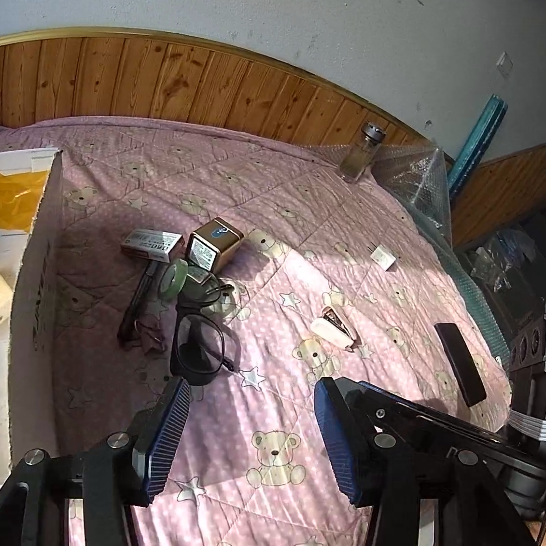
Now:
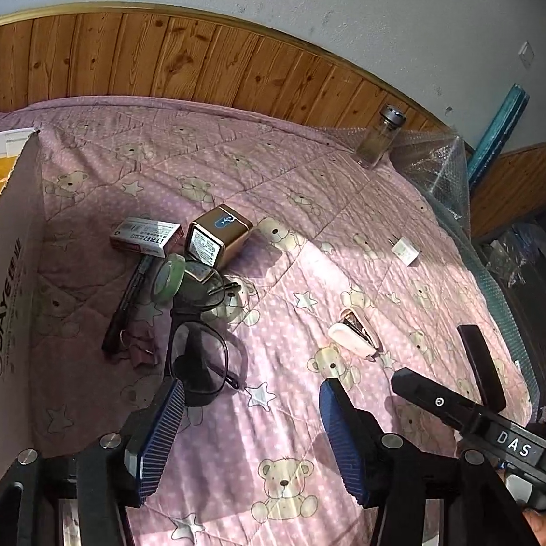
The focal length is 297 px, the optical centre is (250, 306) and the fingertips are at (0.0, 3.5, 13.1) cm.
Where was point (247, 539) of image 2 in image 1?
[244, 503]
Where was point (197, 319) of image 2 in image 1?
[198, 312]
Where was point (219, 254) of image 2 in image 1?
[215, 260]
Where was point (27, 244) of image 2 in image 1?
[52, 249]
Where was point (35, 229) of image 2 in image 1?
[57, 236]
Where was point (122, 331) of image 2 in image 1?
[136, 321]
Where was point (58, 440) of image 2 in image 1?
[78, 415]
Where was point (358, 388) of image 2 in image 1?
[339, 374]
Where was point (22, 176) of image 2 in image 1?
[52, 191]
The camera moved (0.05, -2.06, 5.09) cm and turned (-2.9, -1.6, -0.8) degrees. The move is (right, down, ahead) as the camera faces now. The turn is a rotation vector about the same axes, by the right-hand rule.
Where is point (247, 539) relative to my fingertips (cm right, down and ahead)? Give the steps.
Same point in image 1: (244, 503)
Lens distortion: too large to triangulate
Estimated depth ≈ 18.3 cm
Right of the camera ≈ -0.2 cm
Down from the camera ≈ 18.7 cm
From the fingertips = (right, down, depth) − fingertips = (-0.2, 18.7, 18.3) − (0.0, 3.5, 13.1) = (-0.2, 15.2, 5.2) cm
Between the fingers? no
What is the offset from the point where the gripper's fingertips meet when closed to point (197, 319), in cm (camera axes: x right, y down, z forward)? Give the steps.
Same point in image 1: (198, 312)
Lens distortion: small
Without the rotation = (198, 312) rotated by (2.9, 1.6, 0.8) degrees = (207, 296)
Shift in y = 296 − 319 = -23 px
Pixels from centre = 296 − 306 = -10 px
Depth = (focal length × move down − pixels from centre × move ahead) / shift = (297 × (-2.06) − (-10) × 5.09) / (-23) = (-611.82 − (-50.9)) / (-23) = -560.92 / (-23) = 24.4 cm
Right of the camera = (x − centre x) × depth / focal length = (197 − 250) × 24.4 / 297 = -4.4 cm
Down from the camera = (y − centre y) × depth / focal length = (319 − 306) × 24.4 / 297 = 1.1 cm
From the fingertips = (right, down, depth) − fingertips = (-4.4, 1.1, 24.4) − (0.0, 3.5, 13.1) = (-4.4, -2.4, 11.3) cm
Between the fingers? no
